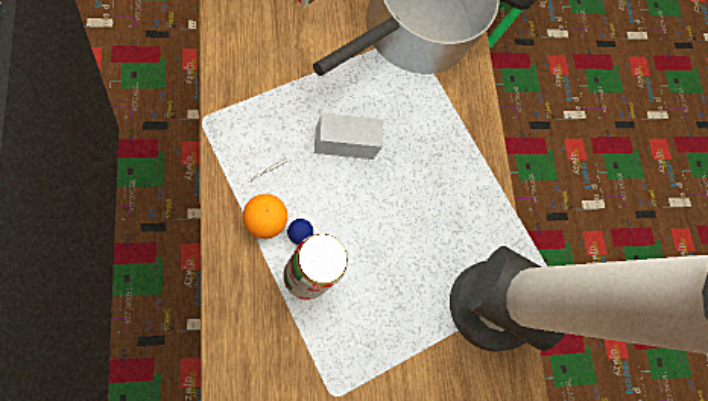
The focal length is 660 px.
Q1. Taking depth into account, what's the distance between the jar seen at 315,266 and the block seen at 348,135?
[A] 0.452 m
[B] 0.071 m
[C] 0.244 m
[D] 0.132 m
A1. C

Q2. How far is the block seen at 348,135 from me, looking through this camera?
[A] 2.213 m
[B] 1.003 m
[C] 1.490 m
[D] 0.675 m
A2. B

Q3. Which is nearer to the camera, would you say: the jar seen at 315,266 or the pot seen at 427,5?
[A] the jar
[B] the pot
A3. A

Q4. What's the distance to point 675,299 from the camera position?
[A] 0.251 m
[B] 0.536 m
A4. B

